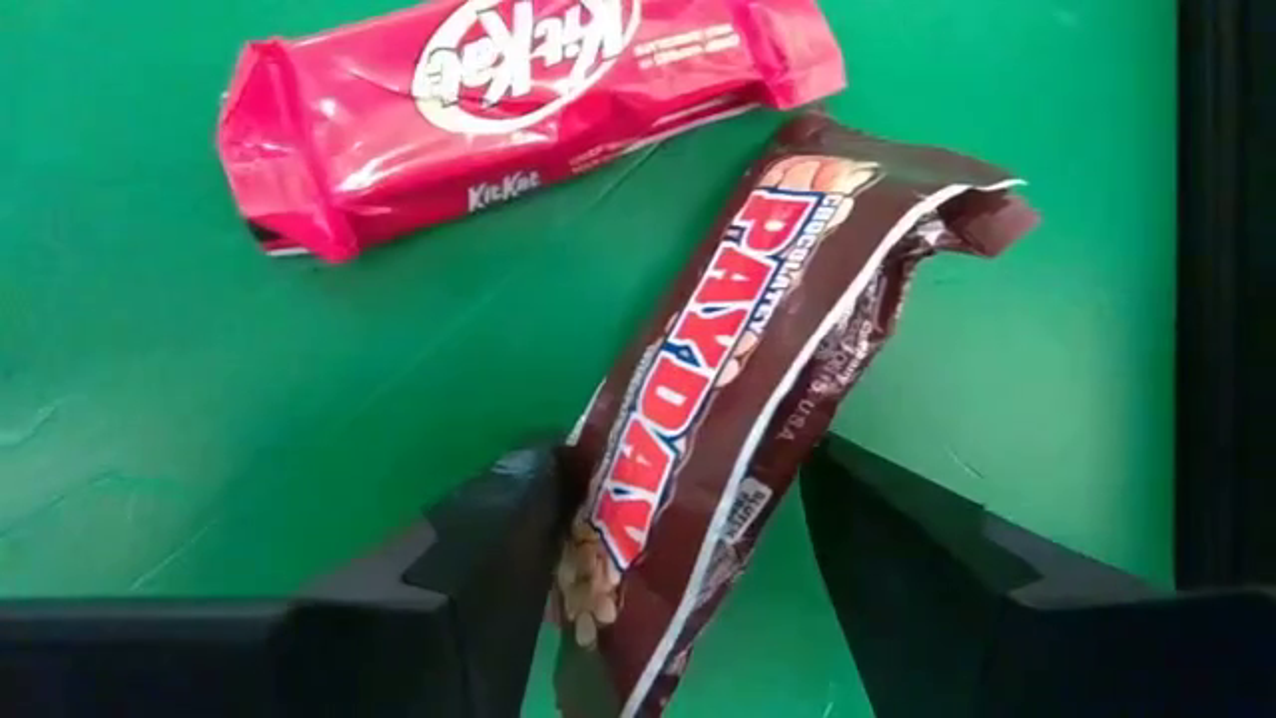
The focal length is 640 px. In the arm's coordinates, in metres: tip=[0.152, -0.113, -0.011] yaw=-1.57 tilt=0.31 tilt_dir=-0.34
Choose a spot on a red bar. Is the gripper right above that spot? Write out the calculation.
Red bar: pixel (529, 92)
Where the gripper would land: (698, 465)
Offset right in the picture ≈ -0.028 m
Offset up in the picture ≈ 0.056 m
Picture right, in the arm's axes = (cos(yaw), sin(yaw)) = (cos(-1.57), sin(-1.57)) = (0.001, -1.000)
Picture up, in the arm's axes = (-sin(yaw), cos(yaw)) = (1.000, 0.001)
Move = offset right * picture right + offset up * picture up = -0.028 * (0.001, -1.000) + 0.056 * (1.000, 0.001) = (0.056, 0.028) m
Target = tip + move = (0.152, -0.113) + (0.056, 0.028) = (0.208, -0.085) m
Length of the move = sqrt(0.056^2 + 0.028^2) = 0.063 m
Lined up (within 0.02 m)? 0.063 >= 0.02, so no
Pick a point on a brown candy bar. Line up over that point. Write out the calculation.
Brown candy bar: pixel (768, 342)
Where the gripper would land: (698, 465)
Offset right in the picture ≈ 0.003 m
Offset up in the picture ≈ 0.022 m
Picture right, in the arm's axes = (cos(yaw), sin(yaw)) = (cos(-1.57), sin(-1.57)) = (0.001, -1.000)
Picture up, in the arm's axes = (-sin(yaw), cos(yaw)) = (1.000, 0.001)
Move = offset right * picture right + offset up * picture up = 0.003 * (0.001, -1.000) + 0.022 * (1.000, 0.001) = (0.022, -0.003) m
Target = tip + move = (0.152, -0.113) + (0.022, -0.003) = (0.174, -0.116) m
Length of the move = sqrt(0.022^2 + (-0.003)^2) = 0.022 m
Lined up to begin with (within 0.02 m)? 0.022 >= 0.02, so no
